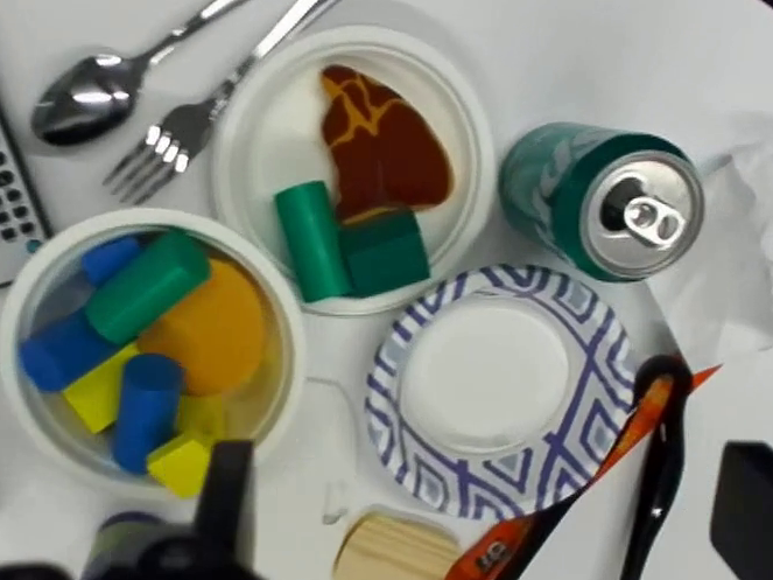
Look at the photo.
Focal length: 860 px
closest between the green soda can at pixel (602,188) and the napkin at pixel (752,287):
The green soda can
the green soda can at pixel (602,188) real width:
6.1 centimetres
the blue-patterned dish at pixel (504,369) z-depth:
50.4 centimetres
